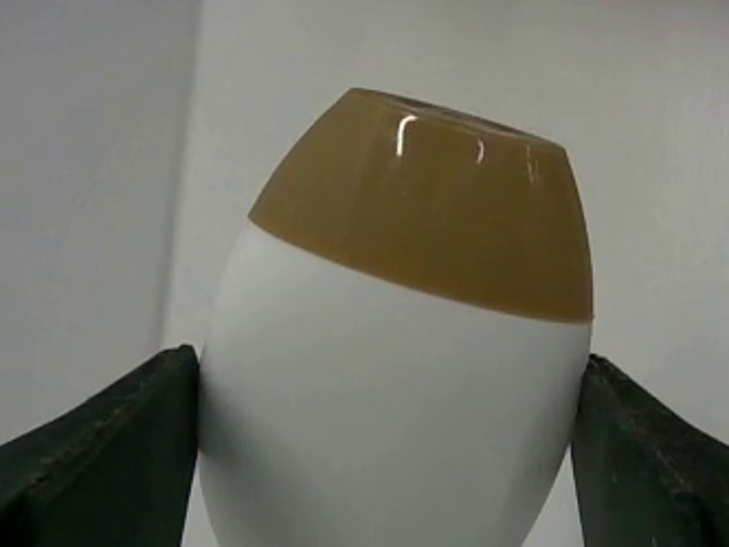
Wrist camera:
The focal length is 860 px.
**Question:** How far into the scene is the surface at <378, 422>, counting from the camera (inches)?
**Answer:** 5.0in

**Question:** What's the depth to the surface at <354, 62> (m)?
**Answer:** 0.474m

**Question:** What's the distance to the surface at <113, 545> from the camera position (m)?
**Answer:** 0.108m

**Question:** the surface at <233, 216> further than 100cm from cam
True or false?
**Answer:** false

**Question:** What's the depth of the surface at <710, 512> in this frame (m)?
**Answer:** 0.079m

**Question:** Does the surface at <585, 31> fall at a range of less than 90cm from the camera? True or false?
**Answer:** true

